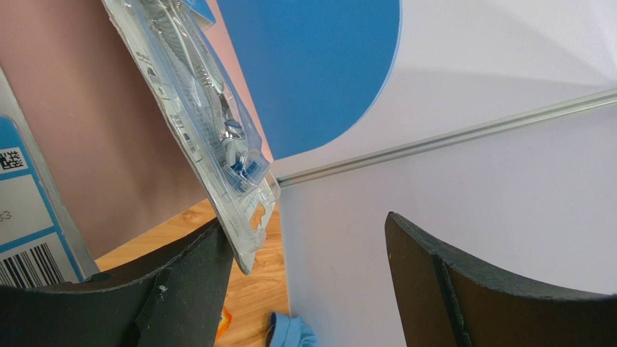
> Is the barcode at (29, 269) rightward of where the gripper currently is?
no
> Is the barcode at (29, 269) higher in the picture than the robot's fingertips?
no
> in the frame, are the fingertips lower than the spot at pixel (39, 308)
no
